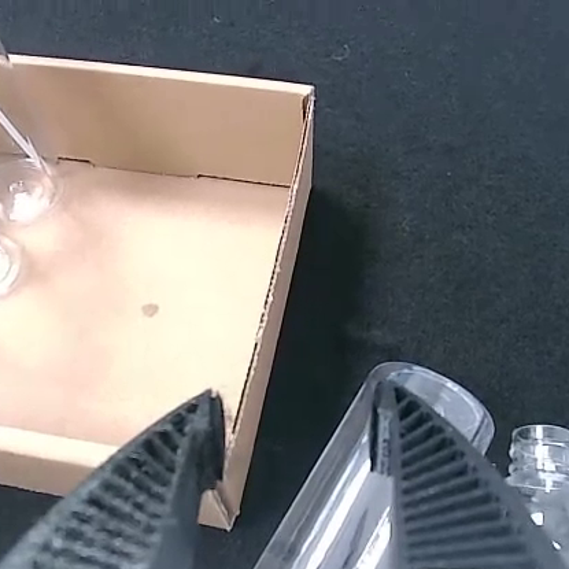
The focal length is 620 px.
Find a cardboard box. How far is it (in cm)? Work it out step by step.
Location: (147, 302)
Edges: (20, 487), (103, 65)
Span in pixels = √((103 - 20)² + (487 - 65)²) = 430 px
Real span ≈ 15.0 cm
Distance = focal length × real span / span in pixels = 620 × 15.0 / 430 = 21.6 cm
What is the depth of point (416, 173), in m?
0.27
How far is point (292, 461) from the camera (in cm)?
20.9
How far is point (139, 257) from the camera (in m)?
0.25
